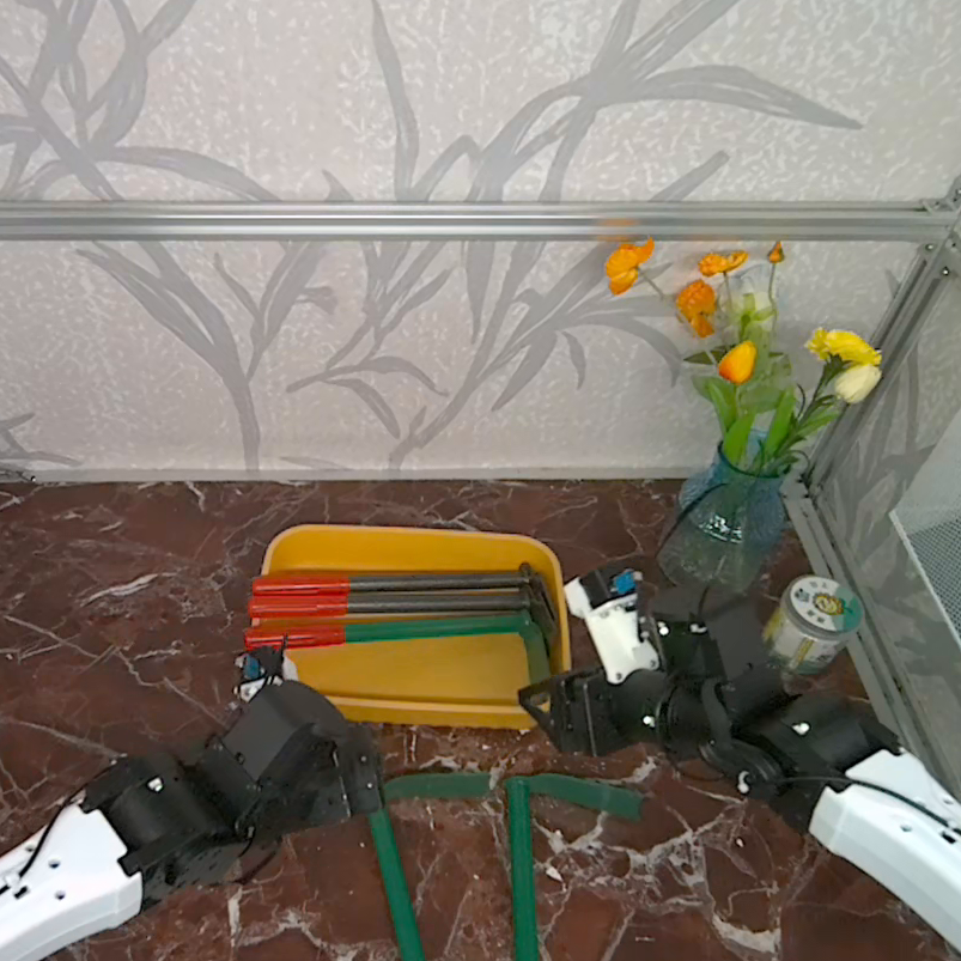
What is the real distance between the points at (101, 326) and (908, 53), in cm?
90.8
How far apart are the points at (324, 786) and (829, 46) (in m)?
0.84
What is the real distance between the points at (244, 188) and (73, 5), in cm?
22.7
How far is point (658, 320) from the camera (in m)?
1.10
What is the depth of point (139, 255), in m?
1.02
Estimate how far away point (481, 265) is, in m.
1.03
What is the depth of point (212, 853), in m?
0.54
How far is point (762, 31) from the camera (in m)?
0.84
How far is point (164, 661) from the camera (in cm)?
105.0
